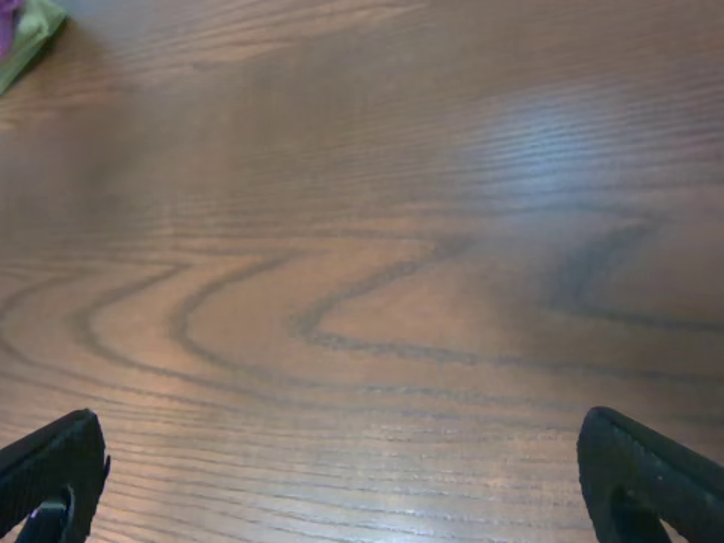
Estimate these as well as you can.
Is the point at x=311, y=184 more in the foreground than the point at x=697, y=346? Return JSON.

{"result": false}

Please compute the straight-line distance between the point at x=512, y=53 and the point at x=433, y=76. I need it in cm. Return JSON.

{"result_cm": 4.7}

Tell me the distance from the viewpoint to the point at x=239, y=300. I need it in cm. Return JSON.

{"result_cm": 30.6}

In the actual world, the point at x=103, y=389 is how far from the point at x=545, y=30? I need it in cm. Return JSON.

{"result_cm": 36.3}

How far does the point at x=545, y=30 lie from the point of view of this shot? I need it in cm. Return JSON.

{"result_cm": 29.2}

